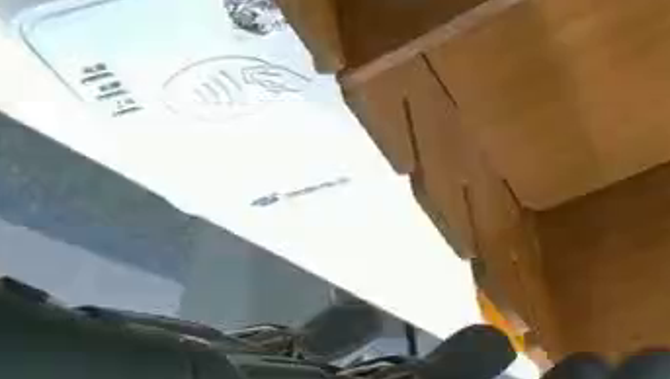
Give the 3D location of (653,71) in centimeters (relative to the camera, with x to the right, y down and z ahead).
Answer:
(7.9, -2.9, 20.2)

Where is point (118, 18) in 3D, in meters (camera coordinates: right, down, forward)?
(-0.053, -0.043, 0.220)

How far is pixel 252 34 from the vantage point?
22.9cm

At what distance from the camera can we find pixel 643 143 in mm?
219

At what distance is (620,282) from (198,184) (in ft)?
0.470

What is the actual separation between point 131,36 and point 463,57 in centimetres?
8.6

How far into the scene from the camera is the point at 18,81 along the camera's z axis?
272mm

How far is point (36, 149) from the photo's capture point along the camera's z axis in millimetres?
1542

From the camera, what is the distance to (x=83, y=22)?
0.220 m

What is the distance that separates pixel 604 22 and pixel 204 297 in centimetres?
116.7

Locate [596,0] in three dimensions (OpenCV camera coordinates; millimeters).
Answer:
(61, -44, 189)

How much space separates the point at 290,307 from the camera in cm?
132.6

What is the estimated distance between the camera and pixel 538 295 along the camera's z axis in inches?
8.56

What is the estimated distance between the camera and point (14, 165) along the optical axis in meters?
1.572

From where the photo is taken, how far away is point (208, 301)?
130.5cm

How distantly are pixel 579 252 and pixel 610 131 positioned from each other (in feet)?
0.115
